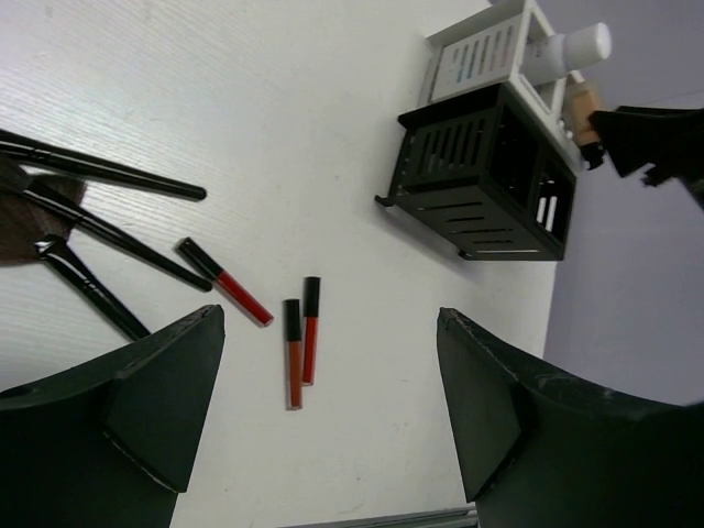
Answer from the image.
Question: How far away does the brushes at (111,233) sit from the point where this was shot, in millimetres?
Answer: 298 millimetres

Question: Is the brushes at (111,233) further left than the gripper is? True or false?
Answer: true

